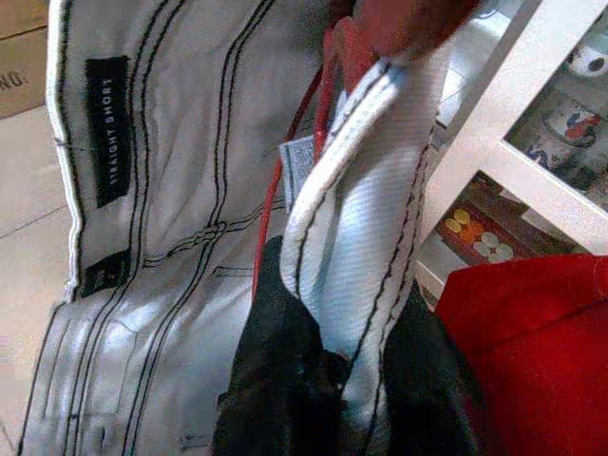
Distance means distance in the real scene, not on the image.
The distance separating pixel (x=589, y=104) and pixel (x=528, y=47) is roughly 14 cm.
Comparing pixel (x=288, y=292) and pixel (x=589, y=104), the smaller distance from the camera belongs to pixel (x=288, y=292).
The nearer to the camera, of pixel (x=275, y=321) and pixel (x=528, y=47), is pixel (x=275, y=321).
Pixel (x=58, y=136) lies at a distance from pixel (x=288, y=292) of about 11 cm.
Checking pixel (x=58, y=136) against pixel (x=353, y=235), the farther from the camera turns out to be pixel (x=58, y=136).
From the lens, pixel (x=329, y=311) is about 6 cm away.
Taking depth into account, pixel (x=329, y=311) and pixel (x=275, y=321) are 1 cm apart.
